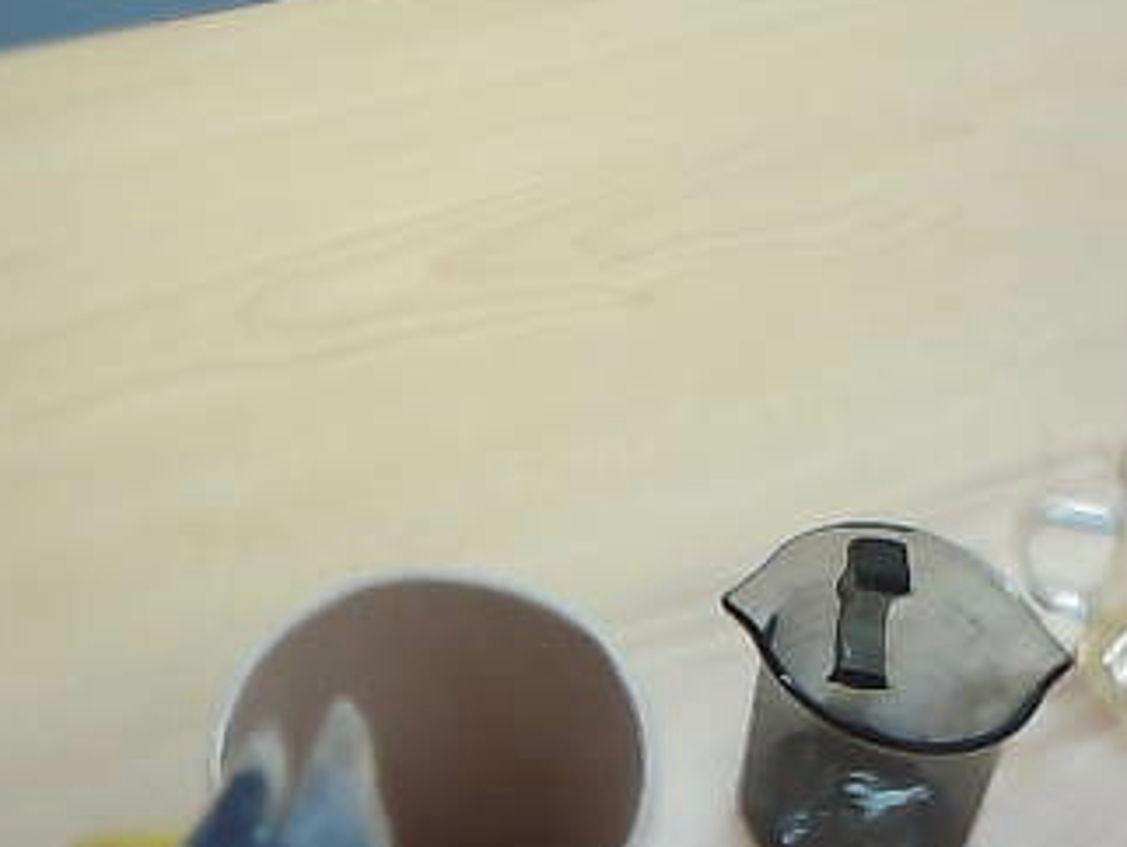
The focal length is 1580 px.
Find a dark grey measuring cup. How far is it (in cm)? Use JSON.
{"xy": [904, 656], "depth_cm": 35.0}
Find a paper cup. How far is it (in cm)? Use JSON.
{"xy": [498, 705], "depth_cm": 30.1}
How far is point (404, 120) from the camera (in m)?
0.592
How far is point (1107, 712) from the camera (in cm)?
38.4
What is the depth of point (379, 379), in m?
0.475
